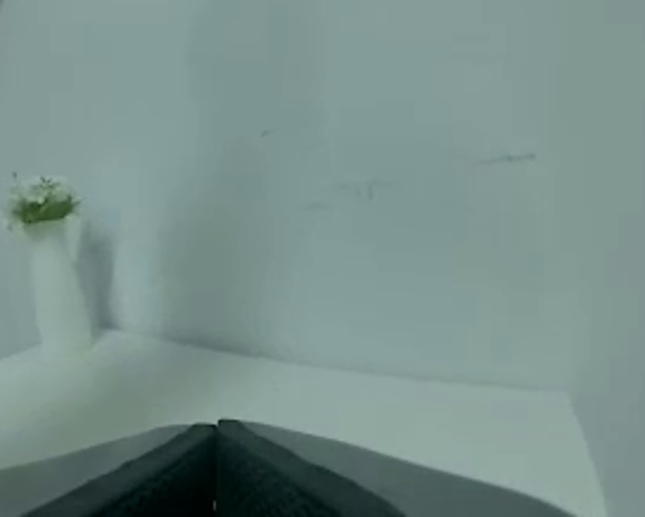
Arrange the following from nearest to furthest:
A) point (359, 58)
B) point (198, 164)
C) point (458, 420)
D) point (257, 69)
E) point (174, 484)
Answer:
point (174, 484)
point (458, 420)
point (359, 58)
point (257, 69)
point (198, 164)

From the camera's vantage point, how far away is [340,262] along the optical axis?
43.5cm

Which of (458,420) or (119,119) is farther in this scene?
(119,119)

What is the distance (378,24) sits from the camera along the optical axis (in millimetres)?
366

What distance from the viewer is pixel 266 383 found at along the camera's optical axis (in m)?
0.429

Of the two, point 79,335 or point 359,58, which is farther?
point 79,335

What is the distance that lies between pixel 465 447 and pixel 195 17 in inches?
24.25

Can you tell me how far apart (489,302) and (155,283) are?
0.492 metres

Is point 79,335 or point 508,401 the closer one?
point 508,401

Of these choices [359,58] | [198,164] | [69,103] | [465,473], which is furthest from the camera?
[69,103]

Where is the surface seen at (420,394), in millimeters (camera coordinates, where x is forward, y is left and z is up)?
(388, -110, -147)

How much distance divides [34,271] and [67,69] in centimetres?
44.0

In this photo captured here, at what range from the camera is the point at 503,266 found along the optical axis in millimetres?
369

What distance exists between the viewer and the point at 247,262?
1.588 ft

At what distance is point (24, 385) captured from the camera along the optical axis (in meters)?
0.381

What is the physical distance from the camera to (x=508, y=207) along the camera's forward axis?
35.8cm

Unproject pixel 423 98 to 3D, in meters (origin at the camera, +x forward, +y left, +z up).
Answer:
(0.367, -0.111, 0.166)

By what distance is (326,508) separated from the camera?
0.201 feet

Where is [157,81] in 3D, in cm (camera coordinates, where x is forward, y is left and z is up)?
(48.6, 24.9, 28.3)

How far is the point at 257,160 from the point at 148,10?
338 millimetres

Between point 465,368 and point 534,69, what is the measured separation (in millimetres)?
314

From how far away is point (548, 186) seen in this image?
1.116 ft

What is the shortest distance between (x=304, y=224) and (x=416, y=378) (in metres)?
0.226
